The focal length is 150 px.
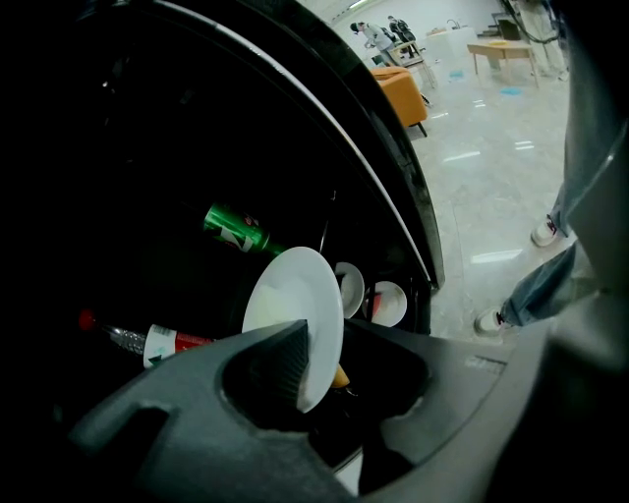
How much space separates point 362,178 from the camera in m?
0.166

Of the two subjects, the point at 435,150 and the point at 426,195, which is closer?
the point at 426,195

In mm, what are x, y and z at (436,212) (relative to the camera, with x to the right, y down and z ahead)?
(677, -214, 698)

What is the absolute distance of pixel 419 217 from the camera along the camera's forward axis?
0.214m

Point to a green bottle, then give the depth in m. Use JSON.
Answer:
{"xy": [237, 229], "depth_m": 0.226}

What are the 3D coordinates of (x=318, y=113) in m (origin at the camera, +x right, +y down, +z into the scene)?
(0.001, -0.124, 0.106)

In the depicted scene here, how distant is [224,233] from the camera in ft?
0.714

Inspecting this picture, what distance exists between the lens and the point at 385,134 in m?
0.122

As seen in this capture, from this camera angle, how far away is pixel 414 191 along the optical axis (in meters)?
0.179

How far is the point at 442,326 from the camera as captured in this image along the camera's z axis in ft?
1.634

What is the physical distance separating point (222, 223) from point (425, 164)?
128.2 cm

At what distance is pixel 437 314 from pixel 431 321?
0.135 ft

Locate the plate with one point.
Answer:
(293, 296)

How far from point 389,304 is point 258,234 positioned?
17.81 inches

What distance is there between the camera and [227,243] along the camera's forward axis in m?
0.233

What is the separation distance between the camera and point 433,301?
1.851 ft

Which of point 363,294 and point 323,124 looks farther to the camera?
point 363,294

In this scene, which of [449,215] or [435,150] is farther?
[435,150]

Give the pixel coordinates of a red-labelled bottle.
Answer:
(148, 343)

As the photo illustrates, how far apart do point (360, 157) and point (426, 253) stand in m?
0.292
